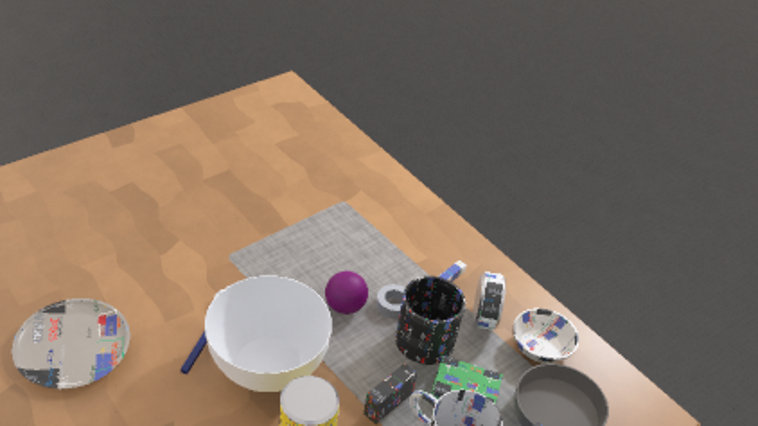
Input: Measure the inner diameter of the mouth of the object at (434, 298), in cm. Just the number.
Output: 8.2
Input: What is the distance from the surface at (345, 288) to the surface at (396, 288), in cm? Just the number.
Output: 10.3
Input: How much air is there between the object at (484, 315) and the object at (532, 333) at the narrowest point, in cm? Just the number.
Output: 2.1
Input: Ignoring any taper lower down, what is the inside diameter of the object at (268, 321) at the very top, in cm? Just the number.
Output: 17.2
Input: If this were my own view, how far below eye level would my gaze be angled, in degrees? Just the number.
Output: 42
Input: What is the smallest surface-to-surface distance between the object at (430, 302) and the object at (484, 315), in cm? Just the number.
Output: 2.8
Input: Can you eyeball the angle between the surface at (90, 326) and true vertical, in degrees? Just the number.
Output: 90
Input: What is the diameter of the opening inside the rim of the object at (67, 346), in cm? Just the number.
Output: 15.8
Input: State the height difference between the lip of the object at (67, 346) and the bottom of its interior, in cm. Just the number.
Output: 0.9
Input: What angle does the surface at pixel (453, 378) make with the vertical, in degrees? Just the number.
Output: 90
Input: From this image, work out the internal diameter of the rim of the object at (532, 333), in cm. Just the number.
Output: 9.2
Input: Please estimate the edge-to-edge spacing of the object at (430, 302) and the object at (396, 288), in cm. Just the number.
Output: 1.0
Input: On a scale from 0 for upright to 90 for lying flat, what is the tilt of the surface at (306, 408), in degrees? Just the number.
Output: 90
